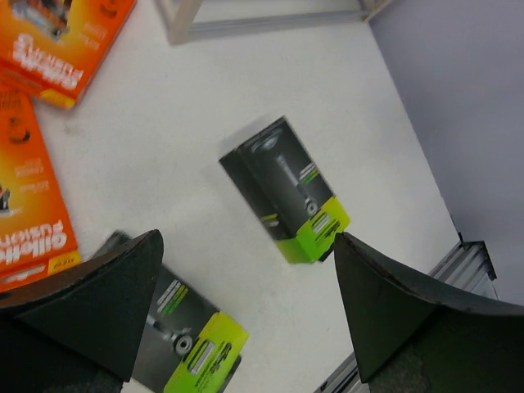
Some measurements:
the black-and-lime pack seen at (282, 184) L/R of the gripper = right
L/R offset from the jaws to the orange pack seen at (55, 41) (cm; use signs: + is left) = +21.5
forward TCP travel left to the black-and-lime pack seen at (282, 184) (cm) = 20.0
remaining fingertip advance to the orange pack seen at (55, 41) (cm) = 25.7
